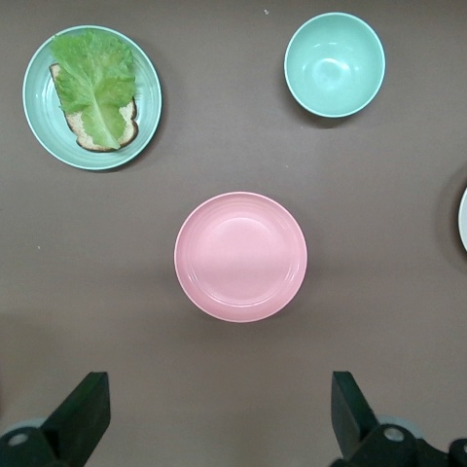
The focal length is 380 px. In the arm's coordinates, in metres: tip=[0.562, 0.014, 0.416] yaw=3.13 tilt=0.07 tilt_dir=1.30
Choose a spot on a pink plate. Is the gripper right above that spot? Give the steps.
Pink plate: at (240, 250)
Going straight down, the gripper lands at: (243, 235)
Error right in the image ≈ -0.005 m
Error up in the image ≈ -0.023 m
Image right, in the arm's axes = (cos(yaw), sin(yaw)) = (cos(3.13), sin(3.13)) = (-1.000, 0.012)
Image up, in the arm's axes = (-sin(yaw), cos(yaw)) = (-0.012, -1.000)
Move = error right * image right + error up * image up = -0.005 * (-1.000, 0.012) + (-0.023) * (-0.012, -1.000) = (0.005, 0.023) m
Target = tip + move = (0.562, 0.014) + (0.005, 0.023) = (0.567, 0.037) m
Length of the move = sqrt(0.005^2 + 0.023^2) = 0.024 m
Lined up (within 0.02 m)? 0.024 >= 0.02, so no
